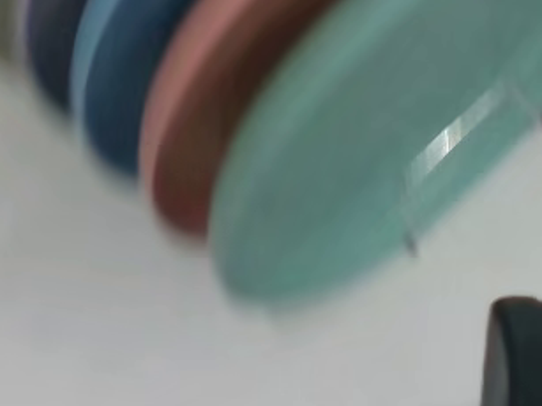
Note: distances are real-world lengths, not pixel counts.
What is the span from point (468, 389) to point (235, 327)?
0.360 feet

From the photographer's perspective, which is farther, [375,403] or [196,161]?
[375,403]

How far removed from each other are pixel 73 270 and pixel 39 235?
0.087 ft

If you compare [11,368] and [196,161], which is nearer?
[196,161]

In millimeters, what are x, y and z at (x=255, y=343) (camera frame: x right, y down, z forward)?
(-7, 65, 508)

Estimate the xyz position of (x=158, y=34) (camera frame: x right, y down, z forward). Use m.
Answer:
(-0.037, -0.055, 0.352)

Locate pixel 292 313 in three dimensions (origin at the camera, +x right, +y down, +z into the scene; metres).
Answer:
(0.010, 0.051, 0.506)

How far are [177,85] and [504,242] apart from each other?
205 mm

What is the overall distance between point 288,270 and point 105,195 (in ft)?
0.533

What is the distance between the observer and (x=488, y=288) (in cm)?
48.5

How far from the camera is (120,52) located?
34.8cm

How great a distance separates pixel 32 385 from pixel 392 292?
181 mm

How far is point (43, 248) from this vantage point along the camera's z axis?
21.40 inches

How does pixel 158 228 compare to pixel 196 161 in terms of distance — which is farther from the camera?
pixel 158 228

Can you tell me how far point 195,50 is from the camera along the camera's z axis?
33.6cm

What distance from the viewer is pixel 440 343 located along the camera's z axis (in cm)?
48.7

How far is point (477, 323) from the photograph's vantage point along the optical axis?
1.588ft

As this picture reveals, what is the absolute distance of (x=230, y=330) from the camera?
0.512 m

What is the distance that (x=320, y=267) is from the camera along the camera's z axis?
42.2cm

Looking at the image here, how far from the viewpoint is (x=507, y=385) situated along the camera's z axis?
0.115m

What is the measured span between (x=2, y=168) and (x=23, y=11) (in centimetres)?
21.1
